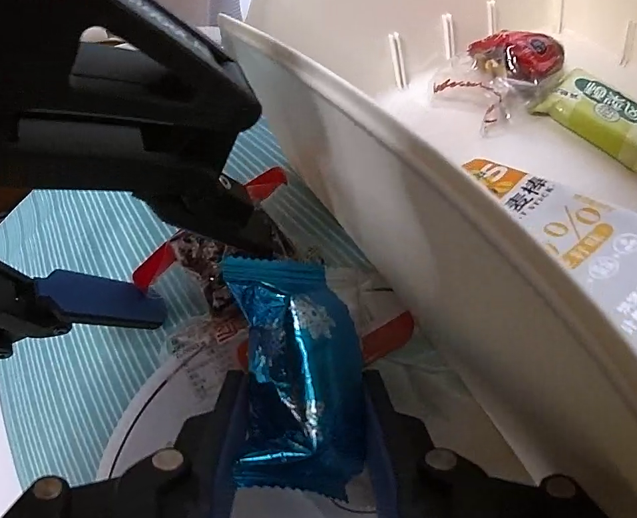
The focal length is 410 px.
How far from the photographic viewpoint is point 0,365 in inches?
6.71

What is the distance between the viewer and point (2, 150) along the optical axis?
5.9 cm

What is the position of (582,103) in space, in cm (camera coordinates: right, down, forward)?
(12.9, -7.6, 15.8)

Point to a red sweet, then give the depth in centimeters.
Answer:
(520,57), 16.3 centimeters

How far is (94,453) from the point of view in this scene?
134 mm

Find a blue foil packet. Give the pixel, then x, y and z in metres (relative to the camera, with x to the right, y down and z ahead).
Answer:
(301,383), at (-0.004, 0.031, 0.098)

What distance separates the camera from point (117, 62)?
6.6 cm

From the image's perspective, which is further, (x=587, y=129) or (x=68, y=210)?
(x=68, y=210)

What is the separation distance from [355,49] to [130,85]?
0.469 ft

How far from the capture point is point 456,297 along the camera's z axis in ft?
0.271

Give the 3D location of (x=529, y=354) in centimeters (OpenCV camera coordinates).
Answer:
(3.6, 1.6, 6.2)

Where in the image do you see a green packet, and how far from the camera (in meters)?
(600, 119), 0.152 meters

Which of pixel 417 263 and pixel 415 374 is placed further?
pixel 415 374

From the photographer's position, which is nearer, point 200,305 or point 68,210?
point 200,305

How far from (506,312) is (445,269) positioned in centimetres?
1.9

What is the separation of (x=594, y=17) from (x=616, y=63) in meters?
0.035

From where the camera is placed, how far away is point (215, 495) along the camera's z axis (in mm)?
67

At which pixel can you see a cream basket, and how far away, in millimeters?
(433, 230), 73 millimeters

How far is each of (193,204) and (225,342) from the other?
0.169 feet

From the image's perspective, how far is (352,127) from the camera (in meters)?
0.078

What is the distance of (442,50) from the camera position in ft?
0.661
